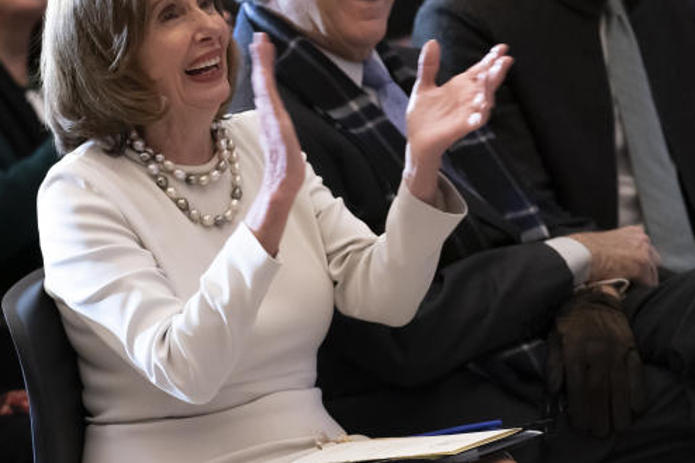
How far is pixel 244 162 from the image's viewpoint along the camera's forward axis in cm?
521

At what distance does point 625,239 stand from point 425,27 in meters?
0.79

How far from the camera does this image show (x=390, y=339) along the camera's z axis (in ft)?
17.8

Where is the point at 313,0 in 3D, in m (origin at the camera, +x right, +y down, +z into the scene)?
(-0.06, -0.39, 5.91)

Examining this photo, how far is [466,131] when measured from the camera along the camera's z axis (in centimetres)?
472

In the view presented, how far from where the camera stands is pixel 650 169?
6.59 meters

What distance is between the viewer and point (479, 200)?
19.5 feet

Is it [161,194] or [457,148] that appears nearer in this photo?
[161,194]

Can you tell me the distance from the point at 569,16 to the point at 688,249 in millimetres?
492

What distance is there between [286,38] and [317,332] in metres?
0.94

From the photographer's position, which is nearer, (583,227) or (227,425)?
(227,425)

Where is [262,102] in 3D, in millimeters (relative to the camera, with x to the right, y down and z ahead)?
(-110, -167, 4536)

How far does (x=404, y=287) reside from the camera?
4989 mm

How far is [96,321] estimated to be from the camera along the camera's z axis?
471 cm

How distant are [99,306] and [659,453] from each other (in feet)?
4.26

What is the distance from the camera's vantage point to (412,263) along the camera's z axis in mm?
4957

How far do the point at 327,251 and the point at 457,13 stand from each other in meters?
1.36

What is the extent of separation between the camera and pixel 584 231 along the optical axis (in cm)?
619

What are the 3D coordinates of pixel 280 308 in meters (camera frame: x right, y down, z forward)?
(-0.09, 0.11, 4.95)

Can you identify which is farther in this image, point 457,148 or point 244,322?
point 457,148

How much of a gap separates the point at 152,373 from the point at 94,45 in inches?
22.7
